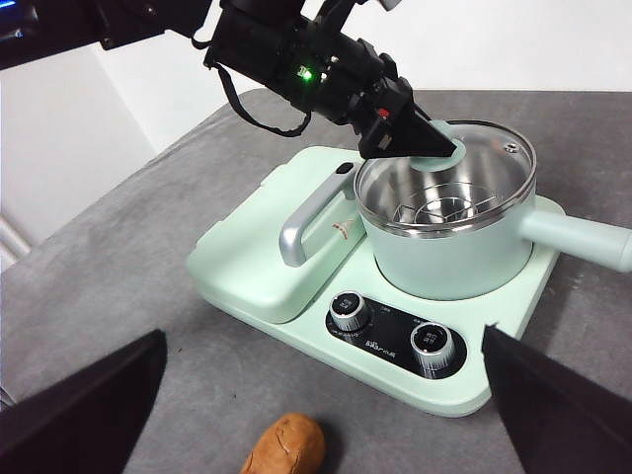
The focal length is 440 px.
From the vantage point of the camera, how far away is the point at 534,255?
1.358 ft

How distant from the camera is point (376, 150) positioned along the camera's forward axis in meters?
0.378

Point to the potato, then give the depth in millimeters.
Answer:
(285, 447), 356 millimeters

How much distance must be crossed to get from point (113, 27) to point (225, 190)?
474 mm

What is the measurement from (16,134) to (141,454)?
3.570 ft

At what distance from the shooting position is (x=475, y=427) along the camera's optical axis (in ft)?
1.223

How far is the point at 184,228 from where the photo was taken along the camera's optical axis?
723mm

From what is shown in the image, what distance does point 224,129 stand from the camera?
97.1 centimetres

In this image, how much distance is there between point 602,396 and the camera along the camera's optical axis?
8.4 cm

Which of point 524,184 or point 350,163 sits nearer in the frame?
point 524,184

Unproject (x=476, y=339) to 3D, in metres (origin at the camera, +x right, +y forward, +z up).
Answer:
(0.126, 0.369, -0.086)

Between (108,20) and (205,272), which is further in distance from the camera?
(205,272)

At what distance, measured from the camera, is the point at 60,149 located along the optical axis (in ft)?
4.184

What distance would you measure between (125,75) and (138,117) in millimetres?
153

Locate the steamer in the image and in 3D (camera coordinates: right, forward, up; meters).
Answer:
[449,252], at (0.103, 0.364, -0.014)

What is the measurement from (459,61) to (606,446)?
797 mm

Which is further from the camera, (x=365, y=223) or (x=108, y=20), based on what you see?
(x=365, y=223)

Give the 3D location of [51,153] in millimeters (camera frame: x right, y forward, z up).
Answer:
(-765, 1258, 231)

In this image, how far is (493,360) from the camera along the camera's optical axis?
114 millimetres
